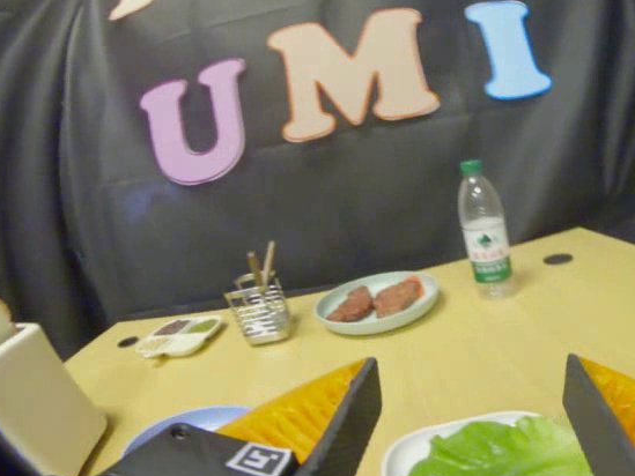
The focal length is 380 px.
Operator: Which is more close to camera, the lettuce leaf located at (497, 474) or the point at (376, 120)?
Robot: The lettuce leaf located at (497, 474).
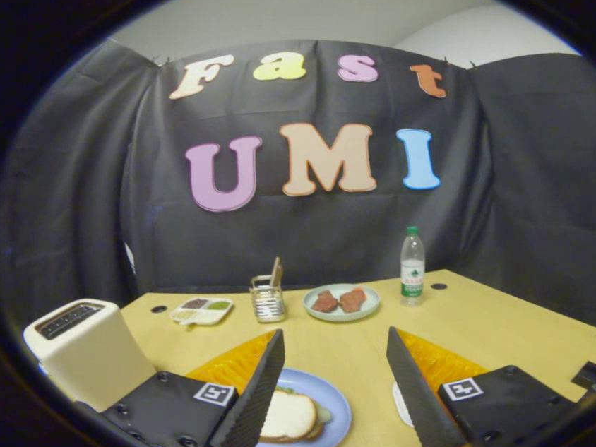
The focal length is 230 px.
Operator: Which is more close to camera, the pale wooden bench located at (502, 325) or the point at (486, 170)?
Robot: The pale wooden bench located at (502, 325).
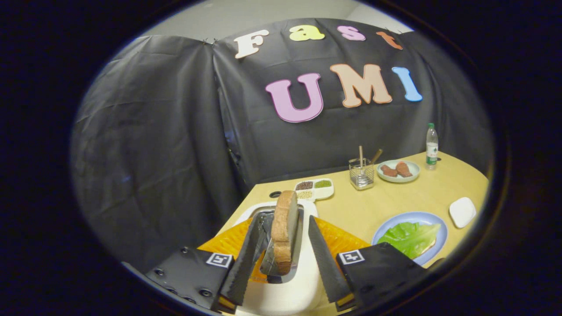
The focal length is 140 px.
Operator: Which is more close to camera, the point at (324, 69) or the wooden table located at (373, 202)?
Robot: The wooden table located at (373, 202).
